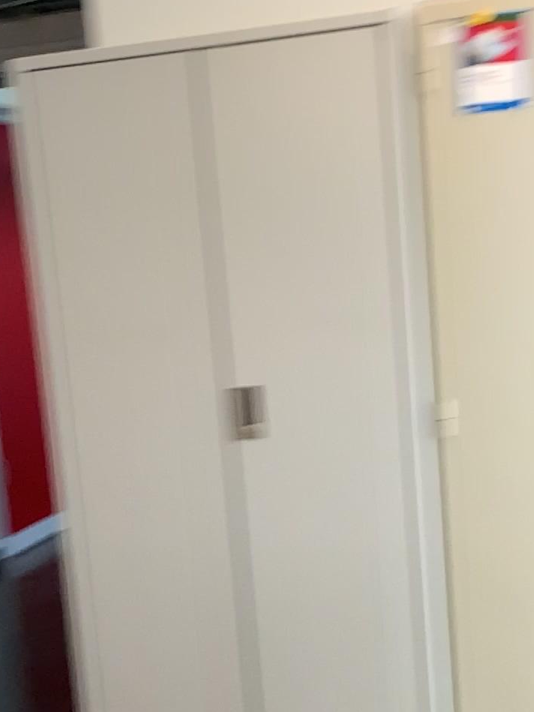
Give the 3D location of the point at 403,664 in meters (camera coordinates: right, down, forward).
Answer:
(0.34, 0.76, 2.92)

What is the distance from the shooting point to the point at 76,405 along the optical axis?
122 inches

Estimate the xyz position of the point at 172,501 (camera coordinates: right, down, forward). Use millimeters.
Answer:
(-243, 374, 3071)

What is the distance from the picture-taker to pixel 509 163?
2.74 meters

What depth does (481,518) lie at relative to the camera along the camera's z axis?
285 centimetres

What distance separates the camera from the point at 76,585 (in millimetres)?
3149

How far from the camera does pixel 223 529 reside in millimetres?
3029

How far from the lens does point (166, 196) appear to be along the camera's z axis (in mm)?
2982

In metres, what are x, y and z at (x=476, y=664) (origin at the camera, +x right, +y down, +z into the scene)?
(0.51, 0.76, 2.89)

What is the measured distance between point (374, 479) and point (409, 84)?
0.92 m

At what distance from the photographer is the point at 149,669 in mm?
3138

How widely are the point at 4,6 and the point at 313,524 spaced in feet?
8.04

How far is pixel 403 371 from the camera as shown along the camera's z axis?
2.83m

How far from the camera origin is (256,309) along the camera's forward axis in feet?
9.64
